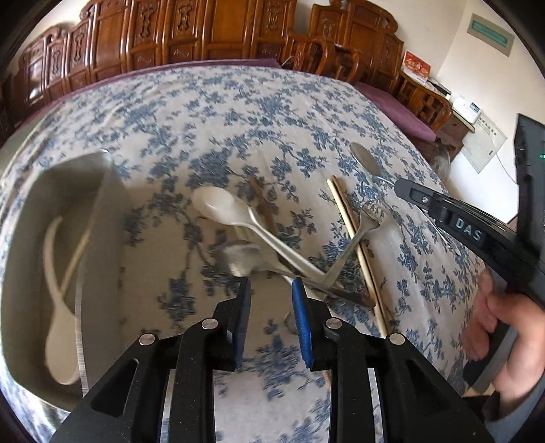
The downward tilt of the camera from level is 55 degrees.
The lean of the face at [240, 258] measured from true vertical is 74 degrees.
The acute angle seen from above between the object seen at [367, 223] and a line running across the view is 45 degrees.
